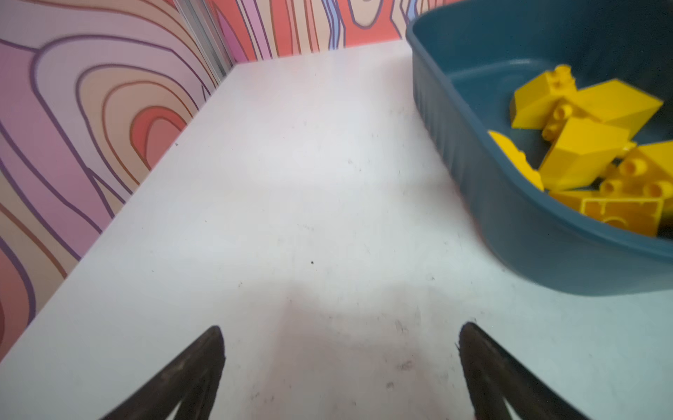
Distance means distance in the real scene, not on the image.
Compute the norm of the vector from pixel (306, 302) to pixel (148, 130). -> 339 mm
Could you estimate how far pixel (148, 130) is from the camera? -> 326 mm
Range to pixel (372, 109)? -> 259 mm
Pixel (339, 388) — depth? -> 119 mm
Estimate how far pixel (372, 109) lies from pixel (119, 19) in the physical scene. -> 330 mm
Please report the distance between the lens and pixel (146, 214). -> 224 mm
